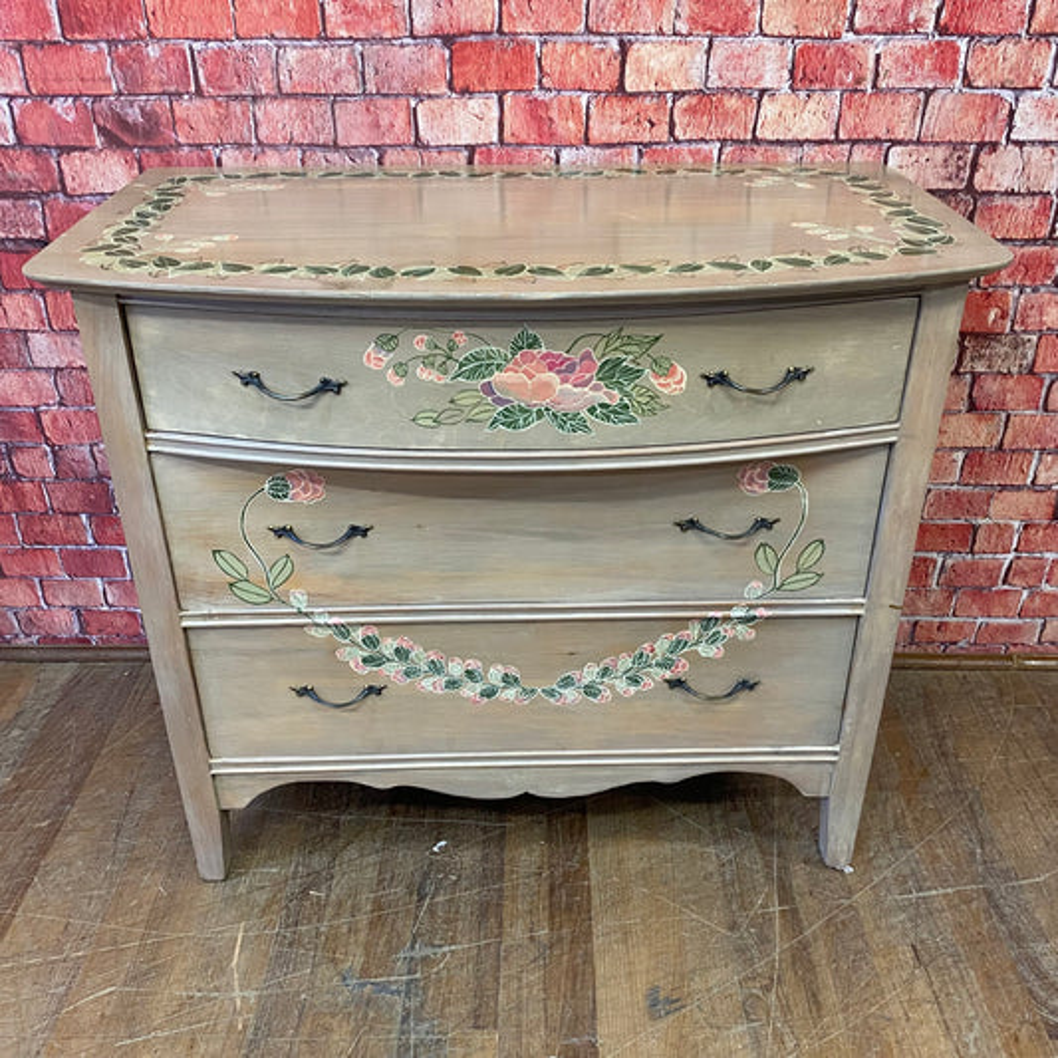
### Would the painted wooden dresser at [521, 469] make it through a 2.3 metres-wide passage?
yes

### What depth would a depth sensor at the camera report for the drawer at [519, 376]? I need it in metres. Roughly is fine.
1.6 metres

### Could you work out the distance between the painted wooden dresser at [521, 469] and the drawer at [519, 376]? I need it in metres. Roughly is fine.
0.1 metres

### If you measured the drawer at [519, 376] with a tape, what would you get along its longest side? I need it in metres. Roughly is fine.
0.8 metres

